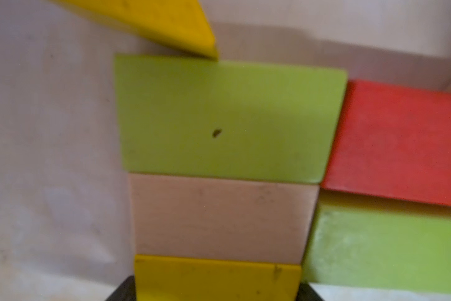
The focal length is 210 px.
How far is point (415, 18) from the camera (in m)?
0.061
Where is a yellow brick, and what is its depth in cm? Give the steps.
Pixel: (217, 295)
Endpoints: (136, 286), (295, 296)
Size in the image = √((295 − 136)² + (296 − 286)²) = 159 px
Physical size ≈ 5.9 cm
Distance = focal length × physical size / size in the image = 210 × 5.9 / 159 = 7.8 cm
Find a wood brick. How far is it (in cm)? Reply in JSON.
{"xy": [220, 217], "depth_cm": 6.8}
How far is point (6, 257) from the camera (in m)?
0.094
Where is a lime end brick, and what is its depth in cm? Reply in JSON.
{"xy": [227, 120], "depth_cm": 5.7}
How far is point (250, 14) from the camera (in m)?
0.061
